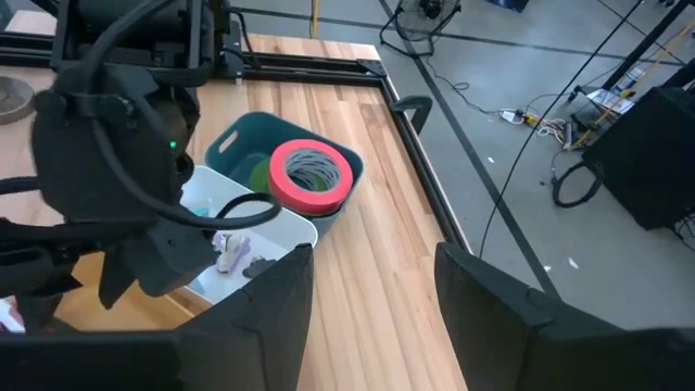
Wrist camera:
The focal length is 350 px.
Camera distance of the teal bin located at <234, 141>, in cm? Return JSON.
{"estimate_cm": 53.4}
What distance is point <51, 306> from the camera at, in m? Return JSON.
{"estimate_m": 0.250}
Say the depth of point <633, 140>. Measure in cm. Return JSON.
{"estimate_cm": 206.8}
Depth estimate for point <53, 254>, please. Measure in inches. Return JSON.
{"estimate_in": 8.6}
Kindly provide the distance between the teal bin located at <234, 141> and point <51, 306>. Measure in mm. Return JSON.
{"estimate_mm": 330}
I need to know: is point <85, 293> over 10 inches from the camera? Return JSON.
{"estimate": true}
